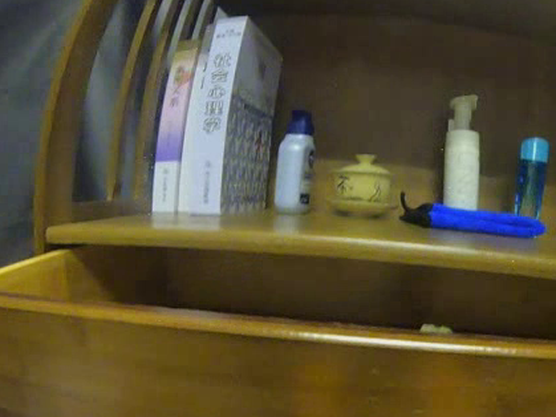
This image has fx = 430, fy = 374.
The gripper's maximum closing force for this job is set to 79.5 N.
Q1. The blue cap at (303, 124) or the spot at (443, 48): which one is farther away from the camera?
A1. The spot at (443, 48)

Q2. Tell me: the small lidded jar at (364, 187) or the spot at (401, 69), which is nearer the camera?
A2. The small lidded jar at (364, 187)

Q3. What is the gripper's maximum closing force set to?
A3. 79.5 N

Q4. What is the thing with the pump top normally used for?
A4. Dispensing liquid or foam

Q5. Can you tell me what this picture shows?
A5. A wooden shelf holds upright books, several bottles, a yellow lidded pot and a bright blue item, with an open drawer below.

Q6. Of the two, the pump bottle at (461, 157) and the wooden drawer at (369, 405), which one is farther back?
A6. The pump bottle

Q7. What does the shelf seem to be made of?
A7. The shelf seems to be made of brown wood.

